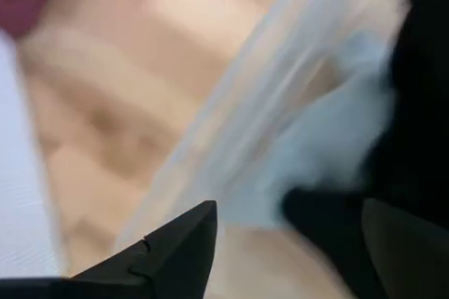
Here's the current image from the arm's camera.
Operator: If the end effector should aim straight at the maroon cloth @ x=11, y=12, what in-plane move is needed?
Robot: 0.204m left, 0.084m up.
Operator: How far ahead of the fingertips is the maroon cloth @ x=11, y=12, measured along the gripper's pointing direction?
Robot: 0.157m.
